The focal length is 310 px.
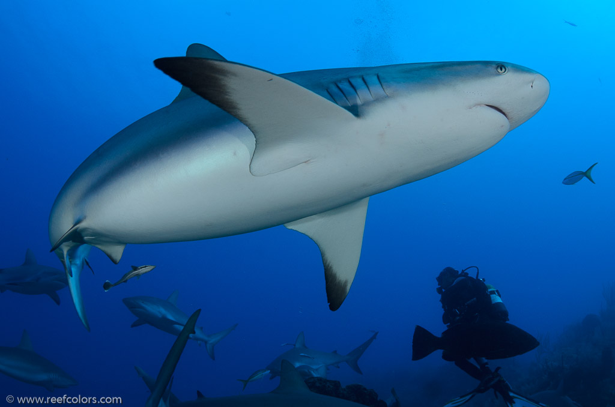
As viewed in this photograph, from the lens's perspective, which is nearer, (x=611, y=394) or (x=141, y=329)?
(x=611, y=394)

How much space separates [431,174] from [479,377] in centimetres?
456

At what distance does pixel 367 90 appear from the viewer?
150cm

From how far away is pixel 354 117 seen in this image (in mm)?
1439

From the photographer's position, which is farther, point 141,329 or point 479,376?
point 141,329

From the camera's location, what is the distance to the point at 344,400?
2.86 meters

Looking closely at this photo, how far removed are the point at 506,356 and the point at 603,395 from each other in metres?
7.54

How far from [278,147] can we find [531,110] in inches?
50.1

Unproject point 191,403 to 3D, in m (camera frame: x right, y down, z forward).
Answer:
(-1.00, 1.73, 2.72)

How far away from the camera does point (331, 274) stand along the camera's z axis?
2727 millimetres

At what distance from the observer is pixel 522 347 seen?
406 cm

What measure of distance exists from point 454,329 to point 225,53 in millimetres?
35229

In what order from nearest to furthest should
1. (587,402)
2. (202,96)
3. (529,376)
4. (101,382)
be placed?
(202,96) < (587,402) < (529,376) < (101,382)

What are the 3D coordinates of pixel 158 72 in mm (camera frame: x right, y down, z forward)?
(-14575, -12808, 30766)

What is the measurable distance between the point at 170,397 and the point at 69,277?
171cm

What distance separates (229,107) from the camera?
1.30 metres

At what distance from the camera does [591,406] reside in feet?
27.3

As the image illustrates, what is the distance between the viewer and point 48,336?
42.5 m

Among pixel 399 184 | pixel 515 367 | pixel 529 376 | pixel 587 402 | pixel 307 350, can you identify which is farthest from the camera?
pixel 515 367

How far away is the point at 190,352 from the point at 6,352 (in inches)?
2122

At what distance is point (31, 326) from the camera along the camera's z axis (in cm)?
4412

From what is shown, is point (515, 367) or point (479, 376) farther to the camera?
point (515, 367)

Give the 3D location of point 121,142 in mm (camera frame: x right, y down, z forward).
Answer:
(-1147, -375, 1931)
